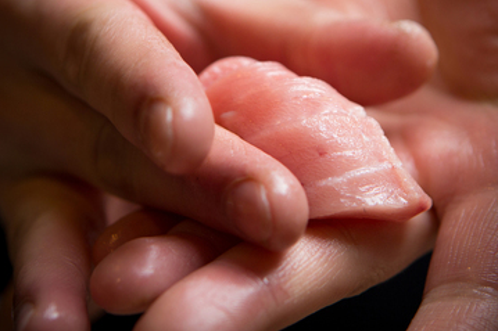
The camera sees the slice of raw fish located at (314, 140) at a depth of 12.6 cm.
